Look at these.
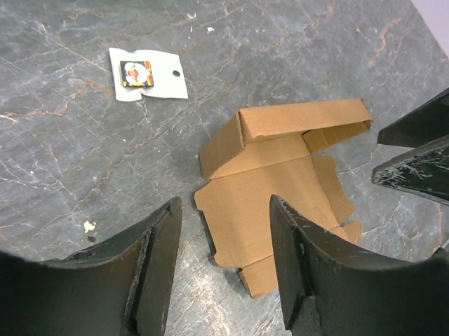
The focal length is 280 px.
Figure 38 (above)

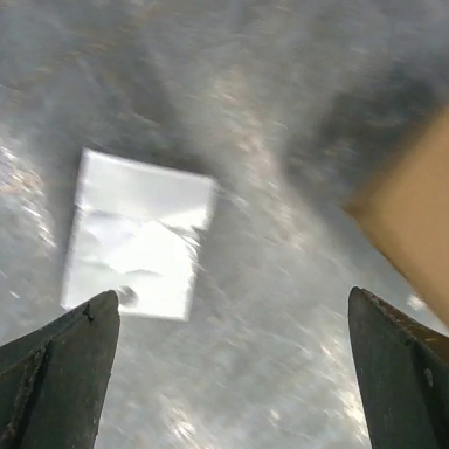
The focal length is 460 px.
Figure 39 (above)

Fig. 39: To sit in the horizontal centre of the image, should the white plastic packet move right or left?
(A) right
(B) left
(A) right
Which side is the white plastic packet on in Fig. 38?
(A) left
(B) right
(A) left
